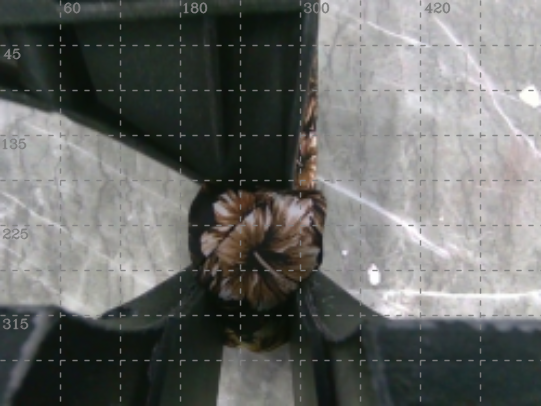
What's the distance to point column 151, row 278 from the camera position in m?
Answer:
0.157 m.
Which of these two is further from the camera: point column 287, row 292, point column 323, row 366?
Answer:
Point column 287, row 292.
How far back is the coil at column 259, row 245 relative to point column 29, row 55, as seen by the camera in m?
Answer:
0.024 m.
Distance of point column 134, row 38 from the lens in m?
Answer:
0.088 m.
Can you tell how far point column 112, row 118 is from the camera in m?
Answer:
0.097 m.
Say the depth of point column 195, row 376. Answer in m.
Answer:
0.081 m.
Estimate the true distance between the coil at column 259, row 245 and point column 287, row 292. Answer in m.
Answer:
0.017 m.
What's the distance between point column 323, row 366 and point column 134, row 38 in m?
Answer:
0.083 m.
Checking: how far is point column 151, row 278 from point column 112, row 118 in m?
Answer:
0.082 m.
